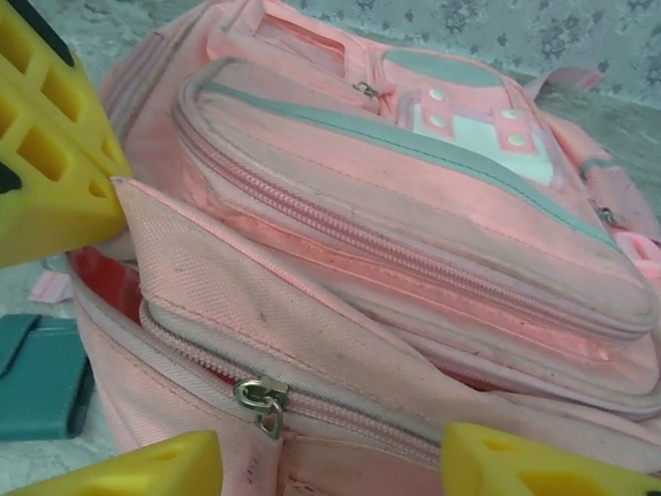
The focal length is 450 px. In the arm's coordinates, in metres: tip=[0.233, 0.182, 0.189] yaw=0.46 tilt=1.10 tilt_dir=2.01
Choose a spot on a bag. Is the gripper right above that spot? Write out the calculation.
Bag: pixel (384, 253)
Spot straight below the gripper: (324, 491)
Offset right in the image ≈ 0.020 m
Offset up in the image ≈ 0.068 m
Image right, in the arm's axes = (cos(yaw), sin(yaw)) = (cos(0.46), sin(0.46)) = (0.896, 0.444)
Image up, in the arm's axes = (-sin(yaw), cos(yaw)) = (-0.444, 0.896)
Move = offset right · image right + offset up · image up = 0.020 · (0.896, 0.444) + 0.068 · (-0.444, 0.896) = (-0.012, 0.070) m
Goal = tip + move = (0.233, 0.182) + (-0.012, 0.070) = (0.221, 0.252) m
Distance to move = √((-0.012)² + 0.070²) = 0.071 m
Lined up (within 0.02 m)? 0.071 ≥ 0.02, so no
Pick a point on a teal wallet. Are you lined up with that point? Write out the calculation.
Teal wallet: pixel (22, 368)
Spot straight below the gripper: (324, 491)
Offset right in the image ≈ -0.176 m
Offset up in the image ≈ 0.091 m
Image right, in the arm's axes = (cos(yaw), sin(yaw)) = (cos(0.46), sin(0.46)) = (0.896, 0.444)
Image up, in the arm's axes = (-sin(yaw), cos(yaw)) = (-0.444, 0.896)
Move = offset right · image right + offset up · image up = -0.176 · (0.896, 0.444) + 0.091 · (-0.444, 0.896) = (-0.198, 0.003) m
Goal = tip + move = (0.233, 0.182) + (-0.198, 0.003) = (0.035, 0.185) m
Distance to move = √((-0.198)² + 0.003²) = 0.198 m
Lined up (within 0.02 m)? 0.198 ≥ 0.02, so no
